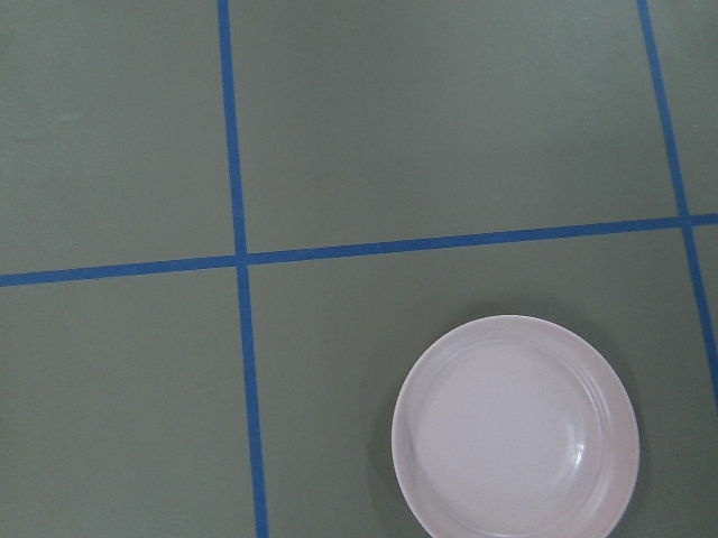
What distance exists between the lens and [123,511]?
1.389 ft

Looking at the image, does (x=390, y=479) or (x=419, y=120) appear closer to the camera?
(x=390, y=479)

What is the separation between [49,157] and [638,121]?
0.542 metres

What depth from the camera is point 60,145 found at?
463 mm

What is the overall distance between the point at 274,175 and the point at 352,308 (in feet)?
0.457

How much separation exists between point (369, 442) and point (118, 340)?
23.0cm

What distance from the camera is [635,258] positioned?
47.4 cm

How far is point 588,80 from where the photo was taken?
497mm

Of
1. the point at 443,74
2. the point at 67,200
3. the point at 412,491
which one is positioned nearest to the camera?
the point at 412,491

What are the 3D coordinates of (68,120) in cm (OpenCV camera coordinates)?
(-26.0, -13.6, 46.6)

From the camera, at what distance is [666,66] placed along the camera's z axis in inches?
19.82

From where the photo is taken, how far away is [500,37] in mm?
499

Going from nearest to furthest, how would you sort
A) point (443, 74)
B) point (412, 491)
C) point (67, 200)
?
point (412, 491), point (67, 200), point (443, 74)

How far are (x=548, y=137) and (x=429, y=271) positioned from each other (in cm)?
17.2

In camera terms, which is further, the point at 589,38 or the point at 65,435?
the point at 589,38

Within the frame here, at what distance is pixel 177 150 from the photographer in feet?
1.532

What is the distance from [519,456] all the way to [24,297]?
443 mm

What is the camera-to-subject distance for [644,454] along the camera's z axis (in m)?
0.451

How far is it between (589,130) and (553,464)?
0.305 metres

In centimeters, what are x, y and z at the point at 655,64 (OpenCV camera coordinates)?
(28.8, -20.1, 50.3)

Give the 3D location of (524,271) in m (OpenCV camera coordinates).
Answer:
(0.148, 0.001, 0.467)

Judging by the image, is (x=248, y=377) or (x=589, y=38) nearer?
(x=248, y=377)

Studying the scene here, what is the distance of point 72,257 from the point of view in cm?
44.9
